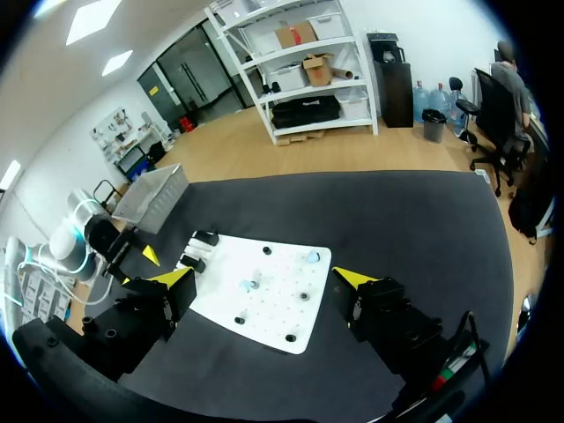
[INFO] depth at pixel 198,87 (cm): 322.3
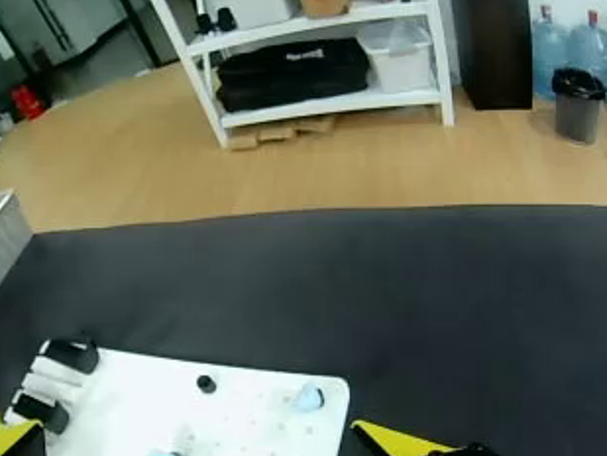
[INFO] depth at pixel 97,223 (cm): 186.8
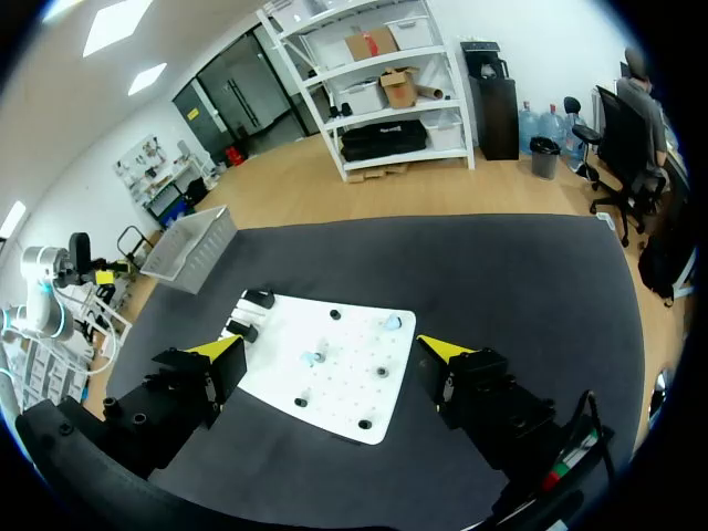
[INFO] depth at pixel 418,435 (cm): 17.3
